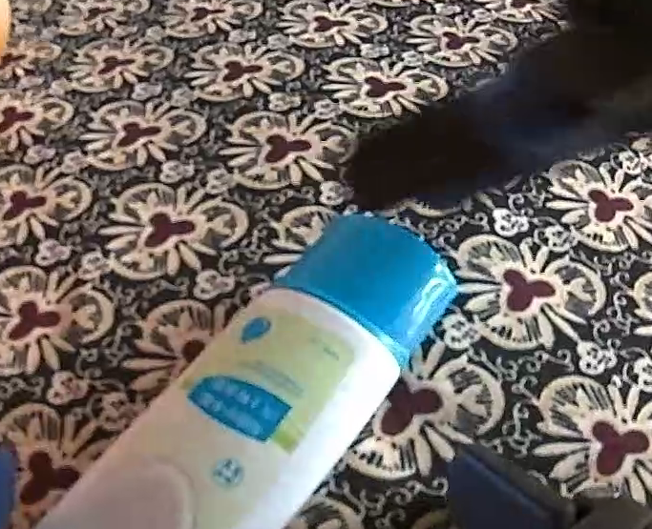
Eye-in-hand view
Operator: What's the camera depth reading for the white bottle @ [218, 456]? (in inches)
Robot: About 4.8 inches.
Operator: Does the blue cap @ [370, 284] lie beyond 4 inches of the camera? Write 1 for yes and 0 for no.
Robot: 1
